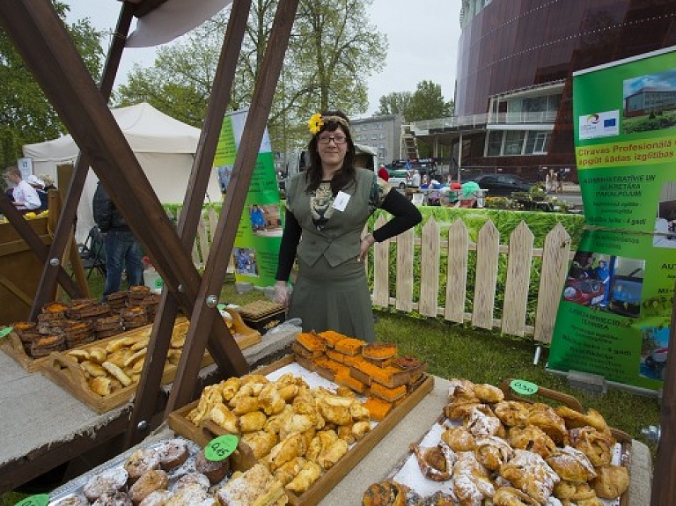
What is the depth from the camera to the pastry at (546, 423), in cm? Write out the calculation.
Edge pixels: (529, 410), (567, 434)
True span parallel to the image plane ≈ 14.8 cm
Span in pixels = √((567 − 529)² + (434 − 410)²) = 45 px
Focal length ≈ 370 px
Depth = focal length × true span / span in pixels = 370 × 14.8 / 45 = 121.7 cm
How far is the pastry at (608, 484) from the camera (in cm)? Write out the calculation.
Edge pixels: (592, 481), (629, 481)
True span parallel to the image plane ≈ 10.2 cm
Span in pixels = 629 − 592 = 37 px
Depth = focal length × true span / span in pixels = 370 × 10.2 / 37 = 102.0 cm
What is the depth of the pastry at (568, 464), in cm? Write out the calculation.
Edge pixels: (556, 448), (586, 482)
True span parallel to the image plane ≈ 12.6 cm
Span in pixels = √((586 − 556)² + (482 − 448)²) = 45 px
Depth = focal length × true span / span in pixels = 370 × 12.6 / 45 = 103.6 cm
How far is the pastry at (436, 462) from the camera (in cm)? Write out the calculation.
Edge pixels: (413, 453), (454, 453)
True span parallel to the image plane ≈ 12.3 cm
Span in pixels = 454 − 413 = 41 px
Depth = focal length × true span / span in pixels = 370 × 12.3 / 41 = 111.0 cm
